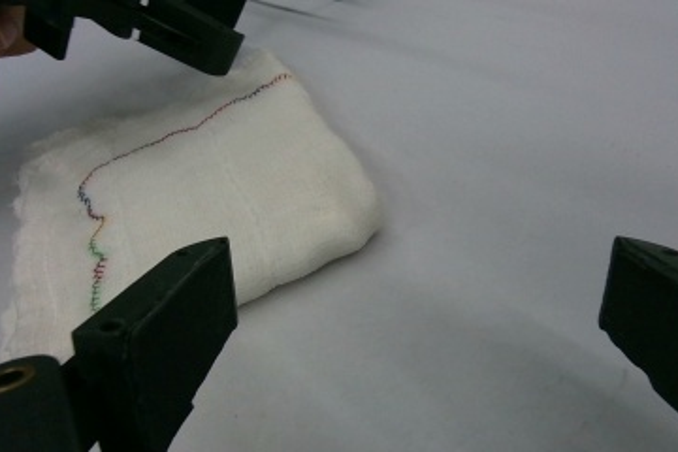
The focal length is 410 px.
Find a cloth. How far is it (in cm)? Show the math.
Location: (228, 164)
Edge pixels: (13, 275), (340, 139)
Apparent span = √((340 - 13)² + (275 - 139)²) = 354 px
True span ≈ 16.0 cm
Distance = focal length · true span / apparent span = 410 · 16.0 / 354 = 18.5 cm
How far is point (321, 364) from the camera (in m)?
0.133
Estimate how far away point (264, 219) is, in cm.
17.3
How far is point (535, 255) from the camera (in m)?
0.141
